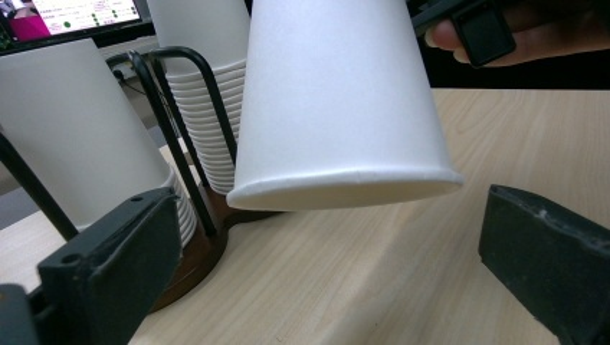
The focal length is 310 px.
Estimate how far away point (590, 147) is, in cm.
24.1
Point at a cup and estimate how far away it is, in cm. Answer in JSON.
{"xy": [338, 101], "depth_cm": 8.3}
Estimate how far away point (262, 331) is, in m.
0.16
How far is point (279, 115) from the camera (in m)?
0.09
